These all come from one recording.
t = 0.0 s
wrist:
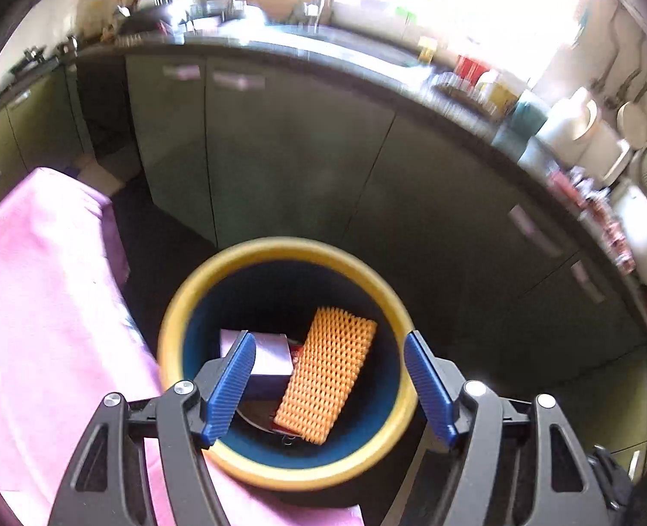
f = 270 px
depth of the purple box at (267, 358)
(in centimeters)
As far as I can tell, the purple box at (267, 358) is 26.6 centimeters from the camera.
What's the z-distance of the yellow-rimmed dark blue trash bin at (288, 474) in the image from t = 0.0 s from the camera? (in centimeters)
The yellow-rimmed dark blue trash bin at (288, 474) in the image from t = 0.0 s is at a depth of 15.3 centimeters.
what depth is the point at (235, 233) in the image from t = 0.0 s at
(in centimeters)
The camera is separated from the point at (235, 233) in the image from t = 0.0 s by 80.5 centimeters.
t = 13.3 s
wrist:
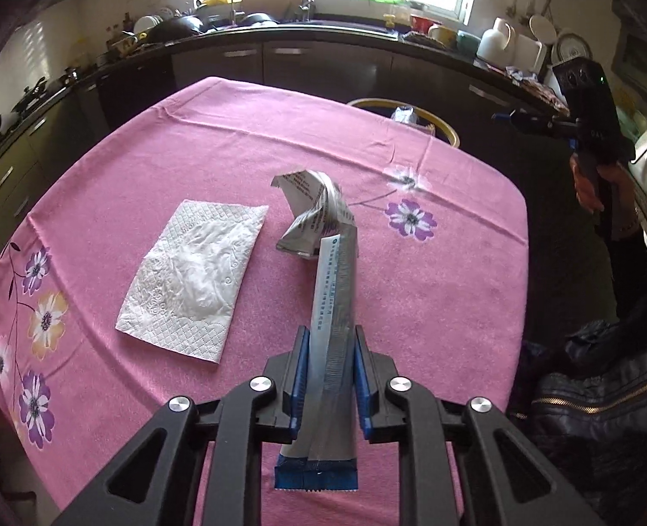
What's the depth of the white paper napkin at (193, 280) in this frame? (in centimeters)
The z-distance from the camera to the white paper napkin at (193, 280) is 17.1 centimeters.
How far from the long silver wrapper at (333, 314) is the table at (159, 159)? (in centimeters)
Measured point to point, the table at (159, 159) and the long silver wrapper at (333, 314) are 29.4 centimeters apart.
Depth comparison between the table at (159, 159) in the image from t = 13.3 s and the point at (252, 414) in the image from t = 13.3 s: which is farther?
Depth comparison of the table at (159, 159) in the image from t = 13.3 s and the point at (252, 414) in the image from t = 13.3 s: the farther is the table at (159, 159) in the image from t = 13.3 s.
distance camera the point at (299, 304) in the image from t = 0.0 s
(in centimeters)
The point at (299, 304) in the image from t = 0.0 s has a depth from the camera of 31.8 centimeters.
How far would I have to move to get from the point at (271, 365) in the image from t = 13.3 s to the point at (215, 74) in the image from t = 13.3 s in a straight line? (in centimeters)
The distance separating the point at (271, 365) in the image from t = 13.3 s and the point at (215, 74) in the image from t = 13.3 s is roughly 102.7 centimeters.
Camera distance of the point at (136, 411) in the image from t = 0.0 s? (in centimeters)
From where the picture was taken, the point at (136, 411) in the image from t = 0.0 s is about 6.2 centimeters away.
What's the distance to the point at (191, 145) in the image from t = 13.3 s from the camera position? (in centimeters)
The image puts the point at (191, 145) in the image from t = 13.3 s at a depth of 27.7 centimeters.
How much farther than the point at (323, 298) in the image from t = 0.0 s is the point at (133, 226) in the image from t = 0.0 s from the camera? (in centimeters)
The difference in camera distance, the point at (133, 226) in the image from t = 0.0 s minus the point at (323, 298) in the image from t = 0.0 s, is 61.9 centimeters.
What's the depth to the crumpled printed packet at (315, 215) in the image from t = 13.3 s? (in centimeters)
The crumpled printed packet at (315, 215) in the image from t = 13.3 s sits 16.3 centimeters from the camera.
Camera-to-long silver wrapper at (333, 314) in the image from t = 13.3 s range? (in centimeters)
The camera sees the long silver wrapper at (333, 314) in the image from t = 13.3 s at a depth of 11.2 centimeters.
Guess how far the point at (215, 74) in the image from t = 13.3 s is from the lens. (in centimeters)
From where the picture was taken, the point at (215, 74) in the image from t = 13.3 s is about 72.0 centimeters away.
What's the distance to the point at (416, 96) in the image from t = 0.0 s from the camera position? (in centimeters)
The distance between the camera and the point at (416, 96) in the image from t = 0.0 s comes out to 31.0 centimeters.
